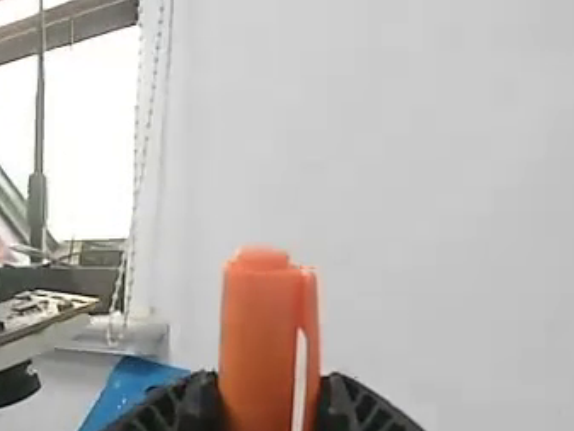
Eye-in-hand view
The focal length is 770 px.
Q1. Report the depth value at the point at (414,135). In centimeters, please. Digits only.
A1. 56.6

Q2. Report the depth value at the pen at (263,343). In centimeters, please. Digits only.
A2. 11.8

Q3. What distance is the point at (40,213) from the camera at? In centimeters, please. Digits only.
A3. 104.6

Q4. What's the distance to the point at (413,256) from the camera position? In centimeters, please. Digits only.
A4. 55.4

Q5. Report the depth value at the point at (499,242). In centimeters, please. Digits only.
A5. 51.4

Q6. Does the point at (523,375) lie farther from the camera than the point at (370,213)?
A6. no

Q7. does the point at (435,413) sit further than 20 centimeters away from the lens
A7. yes

